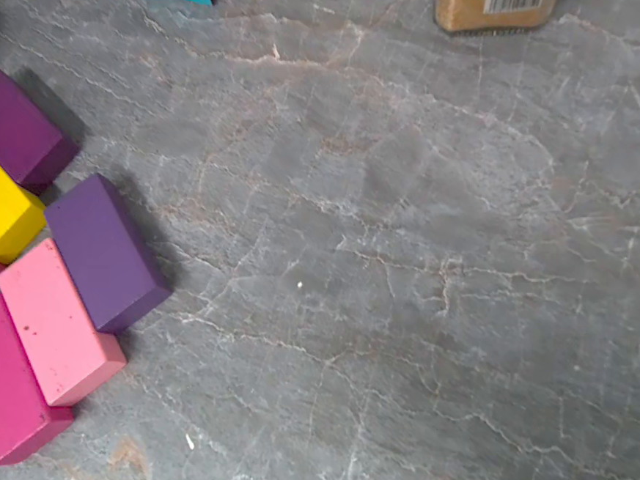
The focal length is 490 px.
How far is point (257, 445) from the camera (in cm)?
18.8
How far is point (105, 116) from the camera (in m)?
0.242
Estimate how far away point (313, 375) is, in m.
0.192
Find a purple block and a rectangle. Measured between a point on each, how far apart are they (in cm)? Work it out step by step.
Purple block: pixel (113, 269), depth ≈ 20.3 cm
Rectangle: pixel (74, 355), depth ≈ 19.6 cm
Difference across the image ≈ 3.4 cm
Depth difference = 20.3 − 19.6 = 0.7 cm
Straight-line distance = √(difference across the image² + depth difference²) = √(3.4² + 0.7²) = 3.5 cm
